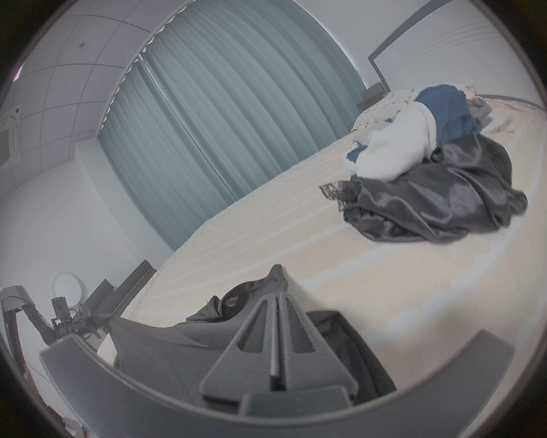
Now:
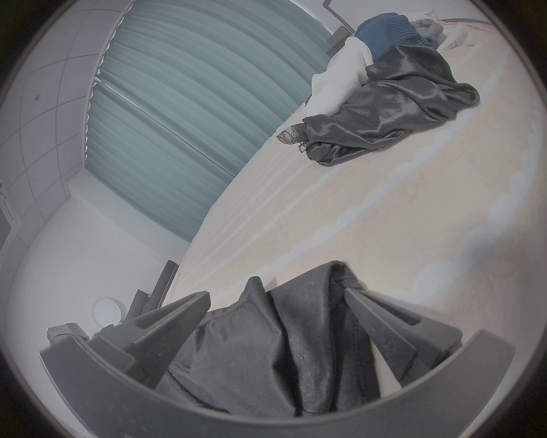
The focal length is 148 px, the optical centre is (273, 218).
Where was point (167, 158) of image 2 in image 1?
[176, 159]
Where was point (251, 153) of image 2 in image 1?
[260, 182]
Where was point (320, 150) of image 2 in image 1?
[371, 221]
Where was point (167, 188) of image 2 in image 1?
[167, 188]
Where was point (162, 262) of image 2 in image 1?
[137, 260]
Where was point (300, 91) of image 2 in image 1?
[322, 134]
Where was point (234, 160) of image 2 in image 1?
[241, 183]
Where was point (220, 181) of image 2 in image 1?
[221, 200]
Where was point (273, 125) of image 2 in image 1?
[289, 161]
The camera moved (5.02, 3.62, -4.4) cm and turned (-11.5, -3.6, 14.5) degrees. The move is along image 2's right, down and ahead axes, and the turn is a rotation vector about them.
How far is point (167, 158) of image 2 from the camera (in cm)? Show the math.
Same point in image 1: (176, 159)
Lens distortion: too large to triangulate
Depth ≈ 138.2 cm
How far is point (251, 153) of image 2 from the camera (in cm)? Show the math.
Same point in image 1: (260, 182)
Lens distortion: small
With the camera's turn undone = (260, 182) rotated by (11.5, 3.6, -14.5) degrees = (256, 153)
Disparity in x = 256 − 251 = 5 px, too small to triangulate
Depth ≈ 139.9 cm
